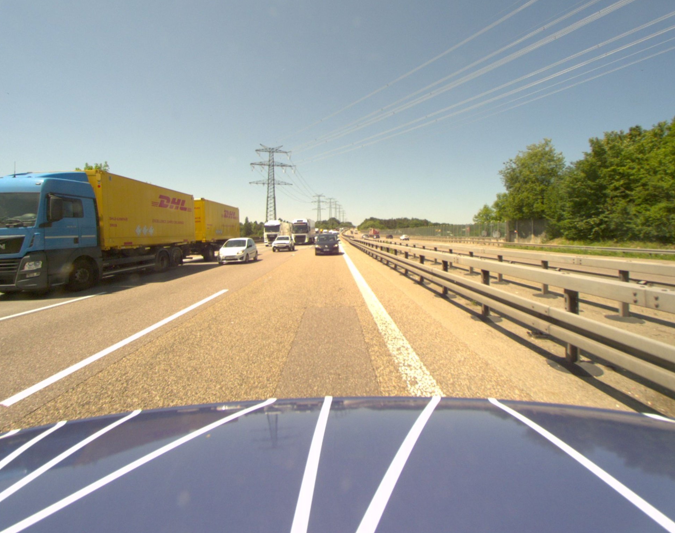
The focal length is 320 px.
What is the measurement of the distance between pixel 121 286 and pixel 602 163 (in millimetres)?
41587

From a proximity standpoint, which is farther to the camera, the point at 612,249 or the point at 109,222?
the point at 612,249

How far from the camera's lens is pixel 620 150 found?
31160 millimetres

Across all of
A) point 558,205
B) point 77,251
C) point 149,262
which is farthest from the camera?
point 558,205

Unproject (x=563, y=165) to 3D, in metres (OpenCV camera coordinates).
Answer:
(29.05, -13.20, 41.06)

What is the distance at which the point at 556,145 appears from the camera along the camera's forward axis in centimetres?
4220

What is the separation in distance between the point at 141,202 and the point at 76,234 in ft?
11.7

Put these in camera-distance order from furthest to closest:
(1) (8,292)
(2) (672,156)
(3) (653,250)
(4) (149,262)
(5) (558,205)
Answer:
(5) (558,205) → (2) (672,156) → (3) (653,250) → (4) (149,262) → (1) (8,292)

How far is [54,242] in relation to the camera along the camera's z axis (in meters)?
8.68

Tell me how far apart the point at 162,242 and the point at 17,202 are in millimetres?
5986

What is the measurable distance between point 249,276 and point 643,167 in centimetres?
3847

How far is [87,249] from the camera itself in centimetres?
995

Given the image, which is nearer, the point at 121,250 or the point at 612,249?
the point at 121,250

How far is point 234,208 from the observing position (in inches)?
976

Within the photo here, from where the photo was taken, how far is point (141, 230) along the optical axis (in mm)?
12700

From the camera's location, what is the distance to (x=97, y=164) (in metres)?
23.3

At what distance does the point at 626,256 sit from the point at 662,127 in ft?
50.9

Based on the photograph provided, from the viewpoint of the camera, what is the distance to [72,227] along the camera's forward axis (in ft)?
30.5

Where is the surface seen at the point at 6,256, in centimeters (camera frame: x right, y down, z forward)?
(-873, -28, 815)

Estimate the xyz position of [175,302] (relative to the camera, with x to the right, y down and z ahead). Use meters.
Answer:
(-4.25, 0.92, 8.32)

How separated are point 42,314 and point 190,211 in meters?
10.8

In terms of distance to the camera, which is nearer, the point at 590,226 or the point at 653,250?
the point at 653,250

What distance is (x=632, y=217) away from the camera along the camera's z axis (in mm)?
30095
